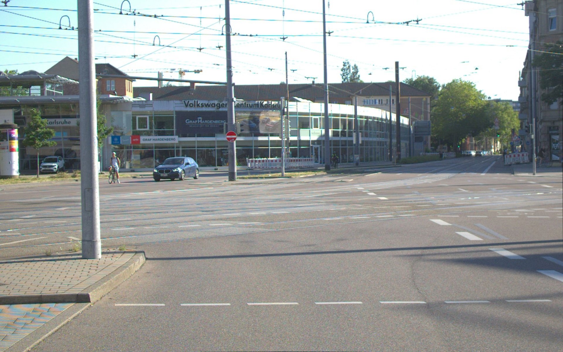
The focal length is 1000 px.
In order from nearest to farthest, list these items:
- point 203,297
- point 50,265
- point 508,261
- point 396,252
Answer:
point 203,297 < point 50,265 < point 508,261 < point 396,252

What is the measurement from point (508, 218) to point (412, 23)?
1018 cm

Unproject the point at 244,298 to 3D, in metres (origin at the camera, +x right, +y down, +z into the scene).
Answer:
(-0.39, 1.37, 11.05)

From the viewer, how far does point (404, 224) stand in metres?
21.3

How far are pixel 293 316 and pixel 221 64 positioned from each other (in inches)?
1653

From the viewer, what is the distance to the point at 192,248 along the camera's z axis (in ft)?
53.5

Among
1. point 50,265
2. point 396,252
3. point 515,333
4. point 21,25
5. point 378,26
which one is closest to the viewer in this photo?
point 515,333

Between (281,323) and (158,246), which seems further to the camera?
(158,246)

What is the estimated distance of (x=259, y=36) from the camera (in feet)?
107

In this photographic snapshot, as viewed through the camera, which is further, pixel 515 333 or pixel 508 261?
pixel 508 261

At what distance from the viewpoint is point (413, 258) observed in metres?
15.3

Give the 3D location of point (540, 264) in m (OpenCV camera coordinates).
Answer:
(3.83, 1.34, 14.73)

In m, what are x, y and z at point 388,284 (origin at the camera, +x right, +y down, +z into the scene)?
(1.35, 1.37, 12.43)

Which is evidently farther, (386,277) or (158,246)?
(158,246)

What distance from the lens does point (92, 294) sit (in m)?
10.4

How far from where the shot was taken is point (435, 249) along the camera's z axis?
55.0 feet

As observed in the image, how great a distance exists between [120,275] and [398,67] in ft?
125

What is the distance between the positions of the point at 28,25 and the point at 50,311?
2060 centimetres

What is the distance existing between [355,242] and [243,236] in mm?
2179

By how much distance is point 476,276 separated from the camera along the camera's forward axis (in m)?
13.2

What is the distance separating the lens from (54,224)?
22367mm

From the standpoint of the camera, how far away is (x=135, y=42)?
111ft

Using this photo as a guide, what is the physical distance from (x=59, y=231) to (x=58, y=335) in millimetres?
12149
